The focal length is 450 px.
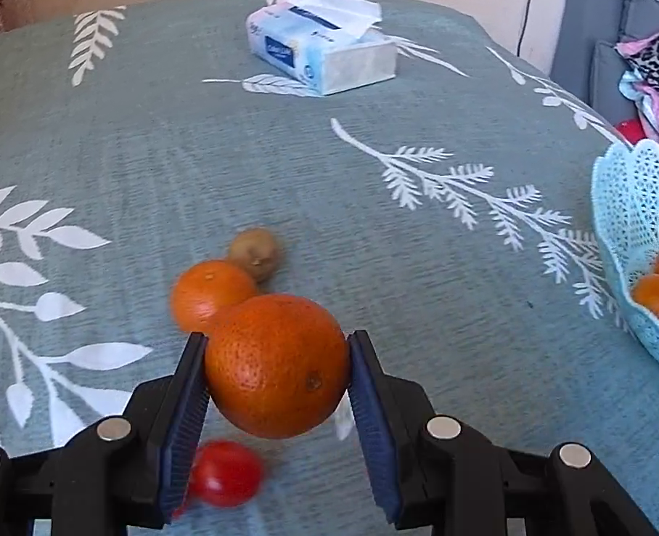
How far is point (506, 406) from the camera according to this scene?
193 millimetres

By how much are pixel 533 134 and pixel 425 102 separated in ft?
0.345

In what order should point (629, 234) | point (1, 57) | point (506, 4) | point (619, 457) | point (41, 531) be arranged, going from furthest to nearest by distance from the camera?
point (506, 4) → point (1, 57) → point (629, 234) → point (619, 457) → point (41, 531)

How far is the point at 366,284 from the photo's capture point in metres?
0.236

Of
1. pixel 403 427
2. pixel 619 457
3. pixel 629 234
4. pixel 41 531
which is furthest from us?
pixel 629 234

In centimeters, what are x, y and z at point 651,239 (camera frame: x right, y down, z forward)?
(24.8, -1.5, 27.7)

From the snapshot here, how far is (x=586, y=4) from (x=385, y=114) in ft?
4.635

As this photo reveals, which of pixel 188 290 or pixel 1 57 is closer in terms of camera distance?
pixel 188 290

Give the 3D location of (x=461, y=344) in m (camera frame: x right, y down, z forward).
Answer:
(0.067, 0.039, 0.216)

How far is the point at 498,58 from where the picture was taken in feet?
1.571

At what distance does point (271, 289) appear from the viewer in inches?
8.93

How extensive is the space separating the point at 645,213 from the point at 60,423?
0.391 m

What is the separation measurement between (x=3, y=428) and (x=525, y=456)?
20.0 centimetres

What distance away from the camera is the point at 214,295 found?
18.6cm

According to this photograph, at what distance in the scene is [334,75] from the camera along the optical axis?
354 millimetres

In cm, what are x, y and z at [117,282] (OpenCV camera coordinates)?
(-11.1, 0.9, 21.6)

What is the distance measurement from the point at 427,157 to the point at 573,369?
18.4cm

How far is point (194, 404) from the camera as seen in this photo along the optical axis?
0.094m

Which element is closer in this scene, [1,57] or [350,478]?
[350,478]

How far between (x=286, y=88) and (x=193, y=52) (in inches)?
4.71

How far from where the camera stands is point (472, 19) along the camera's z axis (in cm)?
54.1

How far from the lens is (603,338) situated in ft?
0.733

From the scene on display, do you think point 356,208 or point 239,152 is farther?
point 239,152
